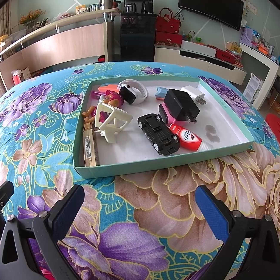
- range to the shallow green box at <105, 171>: 14.8 cm
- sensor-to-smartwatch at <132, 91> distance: 23.1 cm
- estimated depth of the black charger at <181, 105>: 18.4 cm
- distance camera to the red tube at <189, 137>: 18.1 cm
